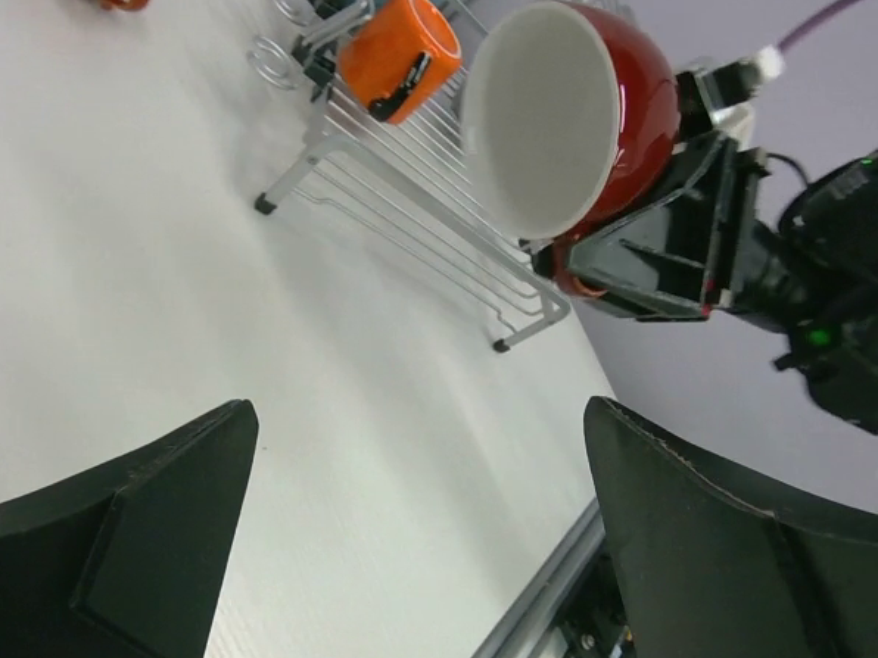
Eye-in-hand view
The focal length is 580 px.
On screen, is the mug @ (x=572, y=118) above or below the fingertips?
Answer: Above.
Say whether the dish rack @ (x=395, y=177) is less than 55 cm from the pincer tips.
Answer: Yes.
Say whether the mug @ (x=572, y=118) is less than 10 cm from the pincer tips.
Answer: No.
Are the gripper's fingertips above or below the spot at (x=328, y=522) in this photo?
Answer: Above.
